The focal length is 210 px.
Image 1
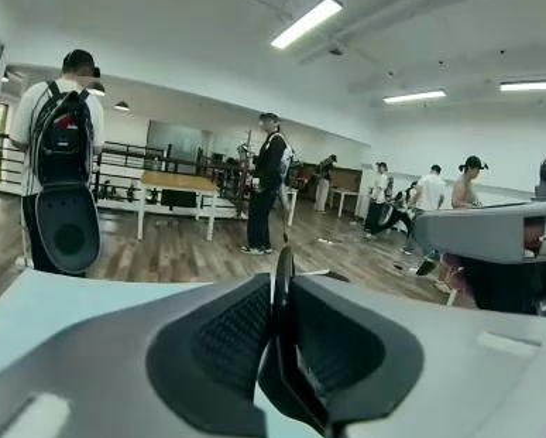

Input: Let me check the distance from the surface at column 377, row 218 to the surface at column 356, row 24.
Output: 3.64 meters
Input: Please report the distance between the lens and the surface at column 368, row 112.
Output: 4.81 meters
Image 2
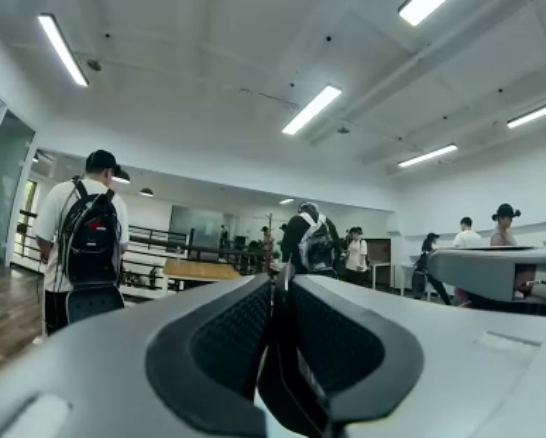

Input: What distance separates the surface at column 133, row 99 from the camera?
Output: 3.10 meters
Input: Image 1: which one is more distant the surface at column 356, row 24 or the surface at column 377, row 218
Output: the surface at column 377, row 218
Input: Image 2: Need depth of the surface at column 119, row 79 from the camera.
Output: 2.77 meters
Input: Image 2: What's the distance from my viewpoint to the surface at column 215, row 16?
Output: 1.74 meters
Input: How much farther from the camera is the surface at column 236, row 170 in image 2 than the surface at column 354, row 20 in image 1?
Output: 1.72 meters
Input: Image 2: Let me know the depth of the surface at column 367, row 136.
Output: 3.94 meters
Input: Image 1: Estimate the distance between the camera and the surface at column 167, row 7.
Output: 2.23 meters
